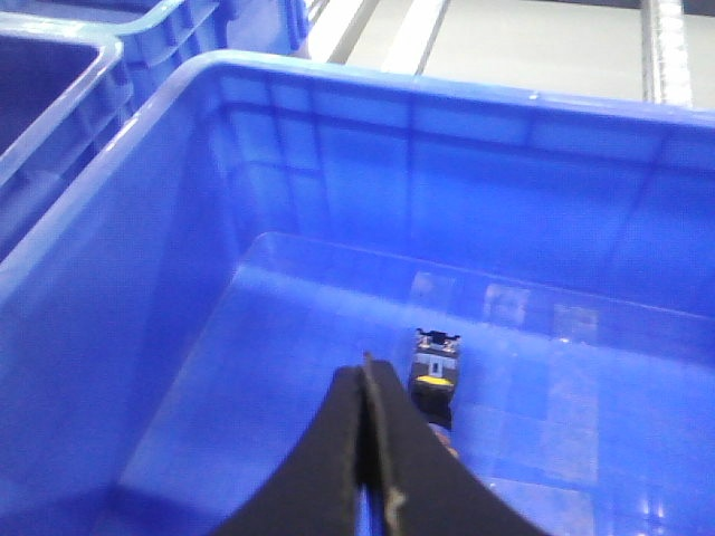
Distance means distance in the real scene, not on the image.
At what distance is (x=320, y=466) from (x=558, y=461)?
286 millimetres

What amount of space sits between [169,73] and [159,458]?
26.2 cm

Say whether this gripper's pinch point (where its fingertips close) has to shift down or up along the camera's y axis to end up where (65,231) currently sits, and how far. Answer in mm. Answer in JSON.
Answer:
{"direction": "up", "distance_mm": 43}

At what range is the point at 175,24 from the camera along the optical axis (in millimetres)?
391

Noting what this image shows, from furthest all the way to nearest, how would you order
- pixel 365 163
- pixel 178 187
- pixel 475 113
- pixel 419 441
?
pixel 365 163, pixel 178 187, pixel 475 113, pixel 419 441

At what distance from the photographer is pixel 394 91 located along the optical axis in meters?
0.308

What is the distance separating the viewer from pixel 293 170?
0.382 meters

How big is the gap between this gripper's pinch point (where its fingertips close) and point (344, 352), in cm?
26.0

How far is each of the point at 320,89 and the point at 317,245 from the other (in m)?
0.141

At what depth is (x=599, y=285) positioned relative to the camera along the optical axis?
377 mm

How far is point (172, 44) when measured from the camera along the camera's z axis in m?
0.393

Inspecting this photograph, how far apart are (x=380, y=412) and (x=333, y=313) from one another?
304 millimetres

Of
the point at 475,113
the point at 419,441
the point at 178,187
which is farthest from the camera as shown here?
the point at 178,187

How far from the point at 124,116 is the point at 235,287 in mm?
139

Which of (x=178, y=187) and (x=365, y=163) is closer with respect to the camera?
(x=178, y=187)

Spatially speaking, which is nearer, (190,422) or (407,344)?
(190,422)

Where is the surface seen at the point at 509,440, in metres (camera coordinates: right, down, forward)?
(0.089, 0.110, 0.331)

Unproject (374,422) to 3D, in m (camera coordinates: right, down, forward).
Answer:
(0.002, 0.027, 0.089)

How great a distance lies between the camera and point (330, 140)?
0.350 metres

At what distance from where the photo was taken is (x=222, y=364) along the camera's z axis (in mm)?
372

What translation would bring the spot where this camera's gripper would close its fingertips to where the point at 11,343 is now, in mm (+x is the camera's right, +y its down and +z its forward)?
(-148, 5, 115)

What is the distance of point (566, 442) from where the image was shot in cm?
32.7

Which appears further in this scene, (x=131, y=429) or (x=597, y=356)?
(x=597, y=356)

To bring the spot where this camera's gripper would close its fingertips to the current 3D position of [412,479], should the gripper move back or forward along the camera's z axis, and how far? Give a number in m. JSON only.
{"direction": "back", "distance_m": 0.044}

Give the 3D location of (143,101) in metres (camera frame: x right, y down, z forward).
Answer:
(-0.150, -0.107, 0.379)

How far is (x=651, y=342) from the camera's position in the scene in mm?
363

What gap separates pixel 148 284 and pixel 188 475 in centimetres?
11.6
